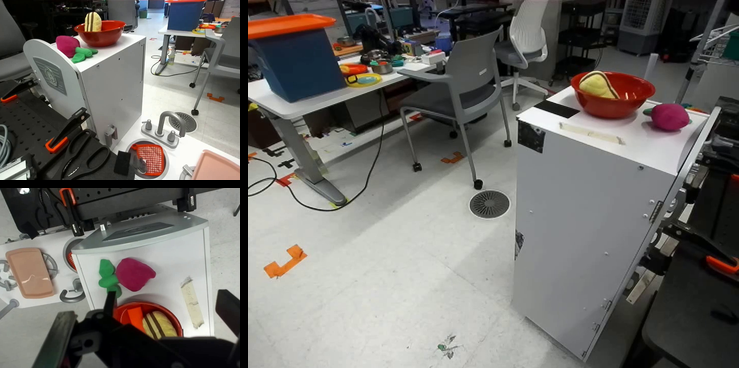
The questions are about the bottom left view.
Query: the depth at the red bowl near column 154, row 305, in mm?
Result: 341
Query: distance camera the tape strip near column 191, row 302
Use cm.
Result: 36.5
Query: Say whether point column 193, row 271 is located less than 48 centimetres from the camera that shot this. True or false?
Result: true
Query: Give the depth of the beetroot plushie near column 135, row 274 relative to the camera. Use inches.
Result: 12.2
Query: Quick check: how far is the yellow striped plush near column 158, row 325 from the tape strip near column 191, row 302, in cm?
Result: 8.6
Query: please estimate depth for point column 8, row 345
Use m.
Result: 1.636
